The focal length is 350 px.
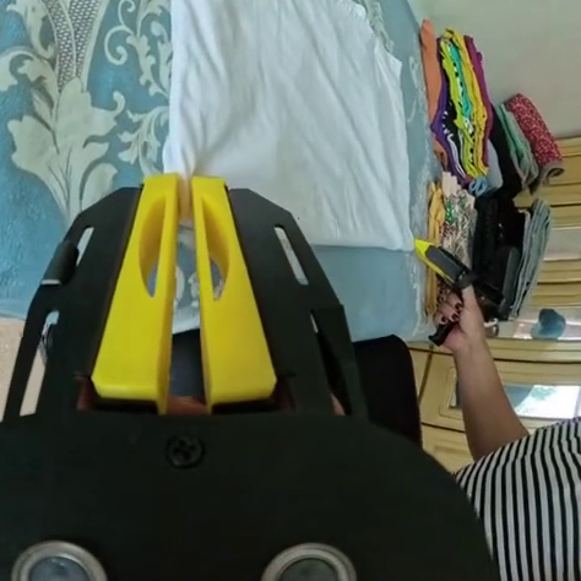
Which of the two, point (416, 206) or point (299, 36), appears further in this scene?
point (416, 206)

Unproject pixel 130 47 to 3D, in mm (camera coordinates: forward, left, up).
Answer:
(209, 122, 196)

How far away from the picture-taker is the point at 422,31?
1191 mm

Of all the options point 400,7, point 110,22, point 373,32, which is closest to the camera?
point 110,22

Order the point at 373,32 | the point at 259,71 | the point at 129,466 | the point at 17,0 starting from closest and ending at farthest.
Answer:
the point at 129,466 < the point at 17,0 < the point at 259,71 < the point at 373,32

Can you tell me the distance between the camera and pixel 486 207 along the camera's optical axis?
1.640 meters

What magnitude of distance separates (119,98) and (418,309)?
3.387 ft

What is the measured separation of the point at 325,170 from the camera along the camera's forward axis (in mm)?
478

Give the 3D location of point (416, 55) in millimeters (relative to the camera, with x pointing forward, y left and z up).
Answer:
(1118, -551, 839)

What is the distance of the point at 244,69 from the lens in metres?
0.307

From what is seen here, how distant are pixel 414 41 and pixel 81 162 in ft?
4.722

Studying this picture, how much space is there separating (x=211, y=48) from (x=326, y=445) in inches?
12.96

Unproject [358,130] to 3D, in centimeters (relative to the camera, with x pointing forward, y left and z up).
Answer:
(58.3, -13.5, 27.6)

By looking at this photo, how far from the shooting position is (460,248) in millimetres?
1366

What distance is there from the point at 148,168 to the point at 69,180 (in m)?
0.072

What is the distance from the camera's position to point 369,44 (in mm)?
653

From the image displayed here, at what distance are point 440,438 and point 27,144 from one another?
2772 mm

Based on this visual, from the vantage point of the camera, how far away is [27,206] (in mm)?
163

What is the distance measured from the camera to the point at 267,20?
0.337m

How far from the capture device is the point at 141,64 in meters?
0.222

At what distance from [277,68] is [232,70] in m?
0.098

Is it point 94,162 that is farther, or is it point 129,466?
point 94,162

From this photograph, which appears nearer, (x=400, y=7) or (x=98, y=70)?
(x=98, y=70)
